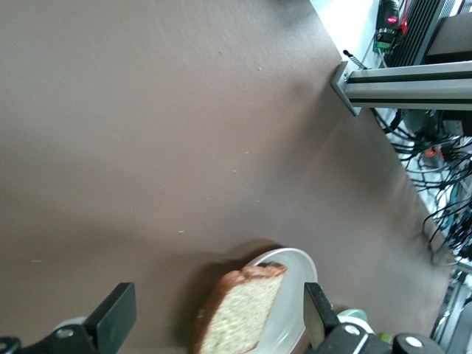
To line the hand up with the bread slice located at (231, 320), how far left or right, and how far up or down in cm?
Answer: right 0.3, then down 9.3
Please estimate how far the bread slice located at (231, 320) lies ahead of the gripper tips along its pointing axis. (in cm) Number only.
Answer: 12.0
